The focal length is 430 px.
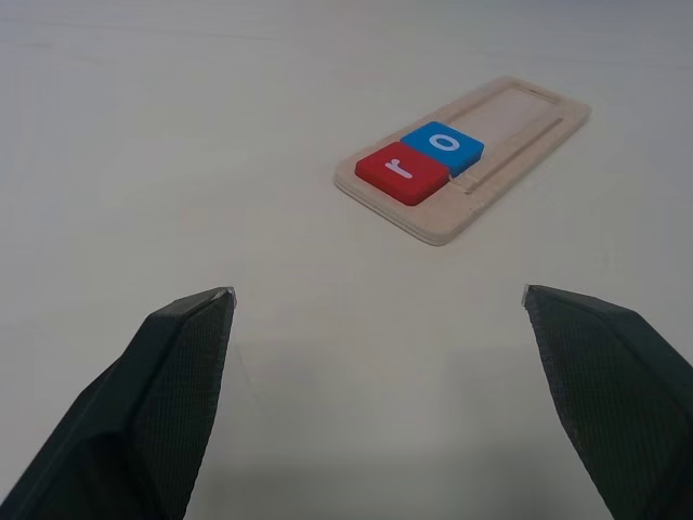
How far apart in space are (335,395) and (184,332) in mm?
62

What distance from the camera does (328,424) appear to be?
0.385ft

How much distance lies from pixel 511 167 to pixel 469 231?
5.3 cm

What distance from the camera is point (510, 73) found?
30.4cm

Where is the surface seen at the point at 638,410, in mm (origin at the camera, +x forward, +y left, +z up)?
(66, -45, -23)

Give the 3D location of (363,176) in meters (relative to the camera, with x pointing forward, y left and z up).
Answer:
(0.195, -0.007, 0.040)

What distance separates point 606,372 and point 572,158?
7.57 inches

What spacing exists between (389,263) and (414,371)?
5.1cm

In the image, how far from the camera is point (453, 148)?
207 mm

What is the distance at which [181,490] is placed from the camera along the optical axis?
7.0cm

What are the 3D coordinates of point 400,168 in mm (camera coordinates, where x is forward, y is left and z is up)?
(194, -24, 43)

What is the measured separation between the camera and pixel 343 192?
19.9cm

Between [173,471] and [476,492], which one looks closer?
[173,471]

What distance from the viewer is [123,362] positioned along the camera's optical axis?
0.217 feet

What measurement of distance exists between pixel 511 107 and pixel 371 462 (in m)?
0.228

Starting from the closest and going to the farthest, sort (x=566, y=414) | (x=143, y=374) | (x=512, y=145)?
(x=143, y=374), (x=566, y=414), (x=512, y=145)

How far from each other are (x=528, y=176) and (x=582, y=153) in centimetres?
4.6

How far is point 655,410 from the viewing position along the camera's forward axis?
6.2 cm

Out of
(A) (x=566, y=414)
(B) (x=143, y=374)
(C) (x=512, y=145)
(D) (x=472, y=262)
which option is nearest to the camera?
(B) (x=143, y=374)

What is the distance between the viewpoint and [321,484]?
104 mm

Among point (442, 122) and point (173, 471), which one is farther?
point (442, 122)

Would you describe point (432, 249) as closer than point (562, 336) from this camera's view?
No

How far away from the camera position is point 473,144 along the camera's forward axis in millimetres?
212
